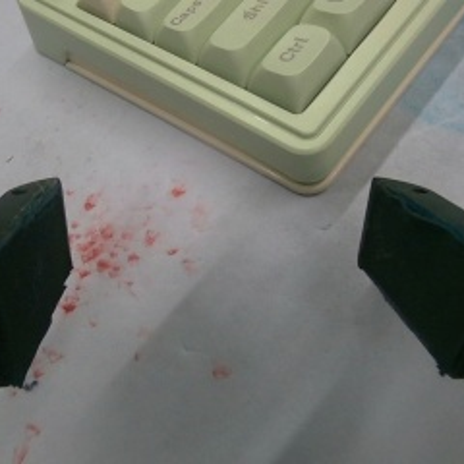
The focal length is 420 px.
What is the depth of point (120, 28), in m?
0.140
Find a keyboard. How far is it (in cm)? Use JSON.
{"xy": [277, 76], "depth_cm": 10.9}
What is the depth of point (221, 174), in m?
0.136
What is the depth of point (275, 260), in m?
0.119
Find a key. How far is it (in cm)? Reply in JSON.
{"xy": [306, 58], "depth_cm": 10.8}
